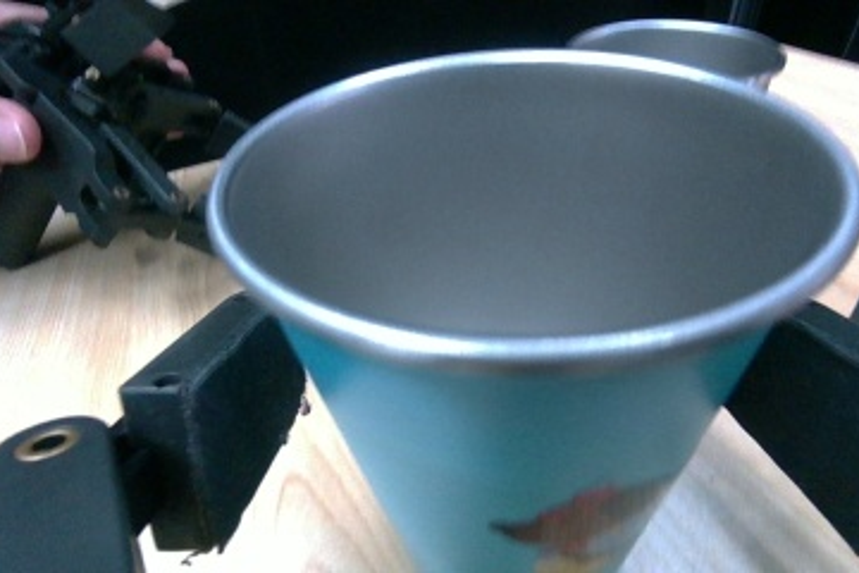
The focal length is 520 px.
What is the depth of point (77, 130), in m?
0.187
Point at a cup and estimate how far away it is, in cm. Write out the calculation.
Position in the image: (721, 48)
Edge pixels: (604, 26), (784, 65)
Span in the image = sqrt((784 - 604)**2 + (65 - 26)**2) = 184 px
True span ~ 7.3 cm
Distance = focal length * true span / span in the image = 520 * 7.3 / 184 = 20.6 cm
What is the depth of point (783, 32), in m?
1.147
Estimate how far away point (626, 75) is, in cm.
10.3
